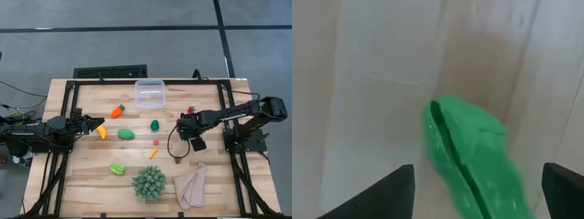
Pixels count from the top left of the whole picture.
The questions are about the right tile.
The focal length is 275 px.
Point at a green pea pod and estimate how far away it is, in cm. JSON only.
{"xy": [477, 172], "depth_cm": 10.6}
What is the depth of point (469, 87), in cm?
12.4
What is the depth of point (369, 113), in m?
0.124
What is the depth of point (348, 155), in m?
0.129
